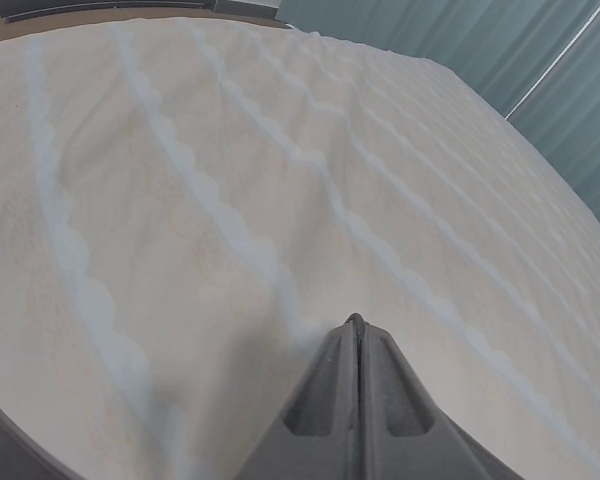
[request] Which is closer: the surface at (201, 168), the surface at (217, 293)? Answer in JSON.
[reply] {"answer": "surface at (217, 293)"}
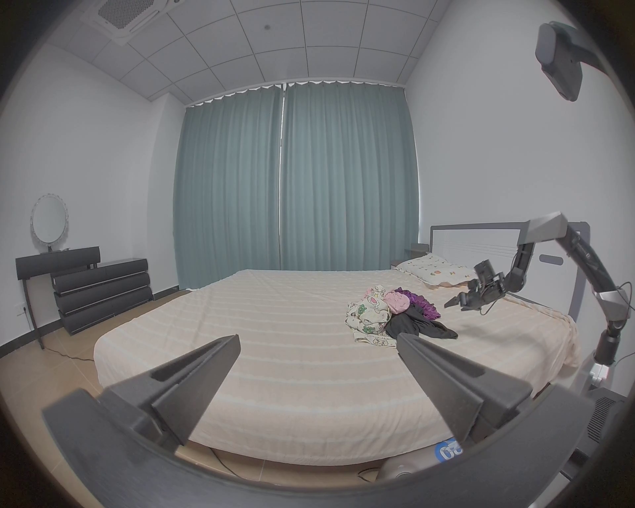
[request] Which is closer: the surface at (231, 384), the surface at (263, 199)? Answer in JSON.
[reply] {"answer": "surface at (231, 384)"}
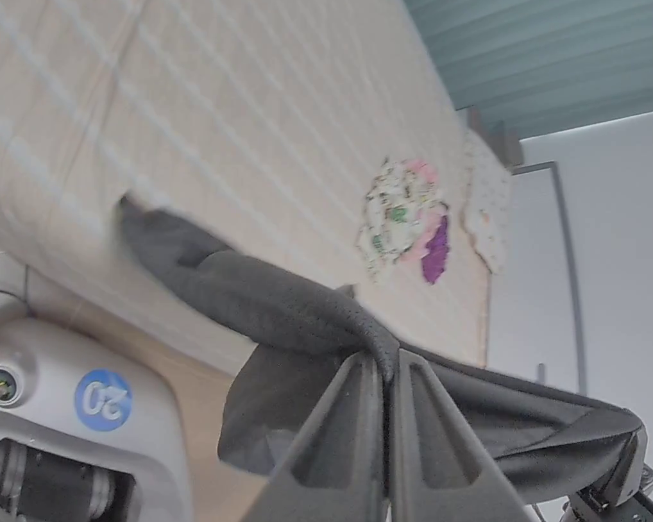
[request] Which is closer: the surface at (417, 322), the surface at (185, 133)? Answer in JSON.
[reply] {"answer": "surface at (185, 133)"}
